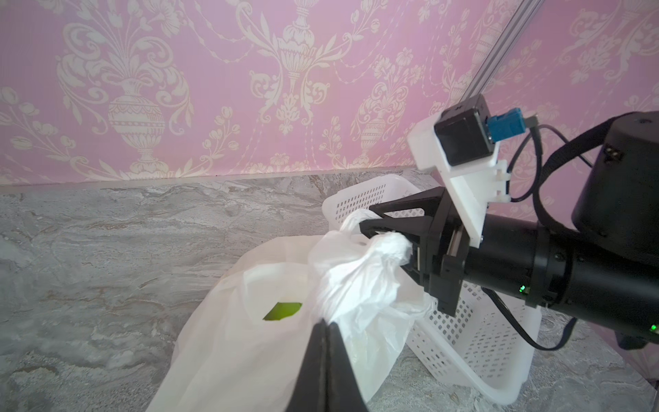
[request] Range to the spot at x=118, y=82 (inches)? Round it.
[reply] approximately 15 in
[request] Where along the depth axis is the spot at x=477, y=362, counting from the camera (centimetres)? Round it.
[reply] approximately 34 cm
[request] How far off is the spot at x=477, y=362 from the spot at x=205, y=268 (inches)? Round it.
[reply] approximately 17 in
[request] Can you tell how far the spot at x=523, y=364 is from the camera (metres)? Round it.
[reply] approximately 0.30 m
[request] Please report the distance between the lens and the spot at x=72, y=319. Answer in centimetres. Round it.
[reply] approximately 29 cm
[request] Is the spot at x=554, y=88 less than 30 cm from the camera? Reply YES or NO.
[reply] NO
